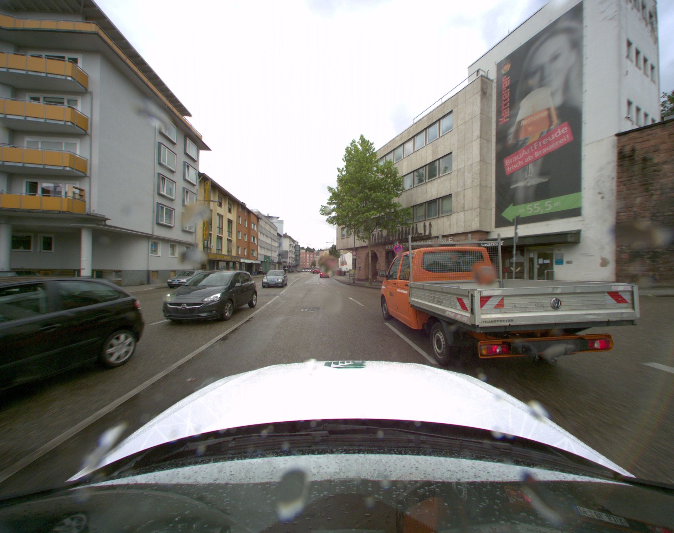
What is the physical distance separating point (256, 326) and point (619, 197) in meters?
17.2

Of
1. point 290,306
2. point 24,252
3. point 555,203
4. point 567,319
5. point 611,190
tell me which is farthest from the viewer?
point 24,252

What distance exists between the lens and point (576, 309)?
8.50 feet

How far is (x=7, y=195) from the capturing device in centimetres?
1620

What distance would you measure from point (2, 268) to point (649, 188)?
36.1 m

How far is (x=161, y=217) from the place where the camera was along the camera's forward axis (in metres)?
23.4

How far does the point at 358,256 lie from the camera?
110ft

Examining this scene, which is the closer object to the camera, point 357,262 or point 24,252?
point 24,252

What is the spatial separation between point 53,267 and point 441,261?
29.1 meters

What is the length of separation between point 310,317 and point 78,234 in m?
24.2

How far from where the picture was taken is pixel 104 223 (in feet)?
57.1

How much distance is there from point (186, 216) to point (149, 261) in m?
7.18

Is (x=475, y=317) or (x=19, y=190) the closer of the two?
(x=475, y=317)

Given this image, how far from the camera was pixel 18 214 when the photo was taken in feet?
51.4

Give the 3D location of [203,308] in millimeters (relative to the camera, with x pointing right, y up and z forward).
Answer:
(-3717, -1135, 6763)

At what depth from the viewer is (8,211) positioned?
15044 mm

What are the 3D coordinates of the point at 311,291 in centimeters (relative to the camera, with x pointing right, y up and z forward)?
(-198, -168, 1641)

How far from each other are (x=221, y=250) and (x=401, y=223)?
28555 mm

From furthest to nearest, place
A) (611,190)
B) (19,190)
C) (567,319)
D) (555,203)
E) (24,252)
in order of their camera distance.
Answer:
(24,252) > (19,190) > (555,203) > (611,190) > (567,319)

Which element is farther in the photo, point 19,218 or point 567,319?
point 19,218

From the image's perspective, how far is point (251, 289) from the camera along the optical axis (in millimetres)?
9419

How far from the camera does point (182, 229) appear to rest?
26684mm

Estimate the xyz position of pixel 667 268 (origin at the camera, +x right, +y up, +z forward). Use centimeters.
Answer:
(1426, -14, 1103)
